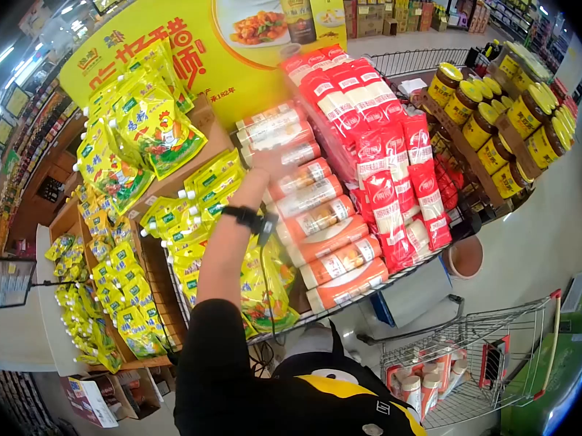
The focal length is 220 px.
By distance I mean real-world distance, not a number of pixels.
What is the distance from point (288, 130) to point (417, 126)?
1.328 feet

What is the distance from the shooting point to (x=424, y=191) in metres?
0.561

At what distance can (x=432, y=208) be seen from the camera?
22.53 inches

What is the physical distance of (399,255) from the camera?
22.97 inches

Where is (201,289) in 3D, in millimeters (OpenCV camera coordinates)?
(-144, 115, 327)

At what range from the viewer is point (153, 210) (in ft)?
1.918

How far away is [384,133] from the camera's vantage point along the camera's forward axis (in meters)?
0.505

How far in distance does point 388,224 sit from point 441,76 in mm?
506

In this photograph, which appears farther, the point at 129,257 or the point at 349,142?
the point at 129,257

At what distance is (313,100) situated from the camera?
0.580 metres

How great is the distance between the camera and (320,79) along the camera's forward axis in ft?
1.823

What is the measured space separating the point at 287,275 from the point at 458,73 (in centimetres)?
82.6

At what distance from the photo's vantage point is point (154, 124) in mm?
449

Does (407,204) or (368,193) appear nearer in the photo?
(368,193)

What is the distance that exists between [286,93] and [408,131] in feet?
1.590

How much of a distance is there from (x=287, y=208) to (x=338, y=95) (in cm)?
36.8

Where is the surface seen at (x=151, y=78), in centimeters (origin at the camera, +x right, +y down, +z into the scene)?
(-33.7, -34.1, 38.6)

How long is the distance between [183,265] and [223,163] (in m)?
0.334

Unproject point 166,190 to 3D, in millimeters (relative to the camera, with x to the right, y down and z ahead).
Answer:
(-344, -77, 547)

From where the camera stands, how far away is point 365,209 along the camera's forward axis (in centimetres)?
59.2

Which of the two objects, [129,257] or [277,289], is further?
[129,257]
